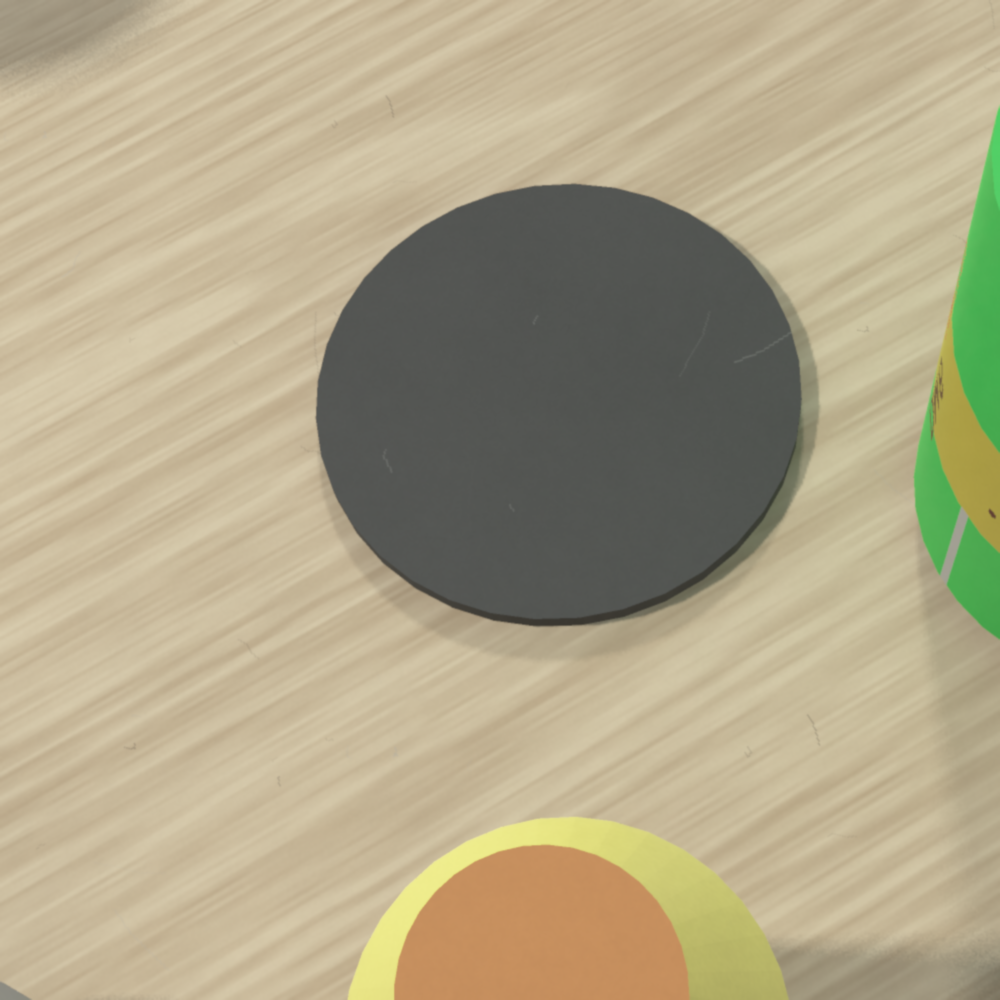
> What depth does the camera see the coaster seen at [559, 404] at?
0.342 meters.
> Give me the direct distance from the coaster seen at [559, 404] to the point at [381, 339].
0.037 meters.
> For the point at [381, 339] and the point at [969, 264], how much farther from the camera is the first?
0.095 meters.
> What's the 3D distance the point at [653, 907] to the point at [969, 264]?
0.110 meters.
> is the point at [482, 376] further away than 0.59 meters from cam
Nope.
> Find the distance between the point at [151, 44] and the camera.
0.390 meters.
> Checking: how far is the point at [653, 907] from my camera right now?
0.191 meters.
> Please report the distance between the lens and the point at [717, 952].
0.212 meters.
